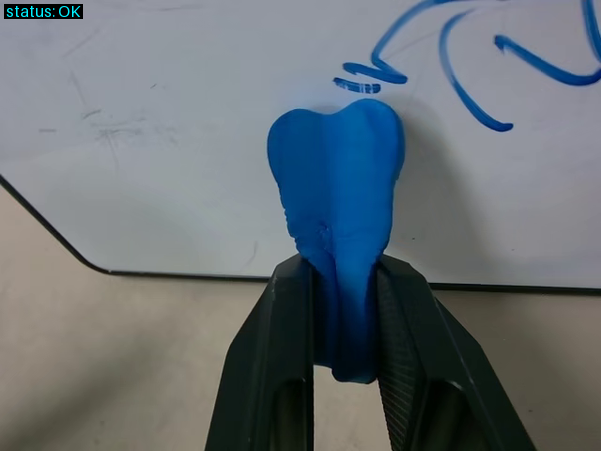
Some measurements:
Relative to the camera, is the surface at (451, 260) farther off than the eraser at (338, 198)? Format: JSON {"result": true}
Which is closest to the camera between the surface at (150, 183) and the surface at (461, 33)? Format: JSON {"result": "surface at (461, 33)"}
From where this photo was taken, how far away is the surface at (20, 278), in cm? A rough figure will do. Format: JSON {"result_cm": 21}
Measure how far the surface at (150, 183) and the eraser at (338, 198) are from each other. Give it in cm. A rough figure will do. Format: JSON {"result_cm": 8}
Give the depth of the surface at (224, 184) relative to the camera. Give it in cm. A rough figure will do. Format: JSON {"result_cm": 13}
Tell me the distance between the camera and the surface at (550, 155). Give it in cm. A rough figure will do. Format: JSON {"result_cm": 10}
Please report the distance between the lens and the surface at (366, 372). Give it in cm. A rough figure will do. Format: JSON {"result_cm": 8}
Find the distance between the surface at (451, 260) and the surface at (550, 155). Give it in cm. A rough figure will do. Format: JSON {"result_cm": 5}
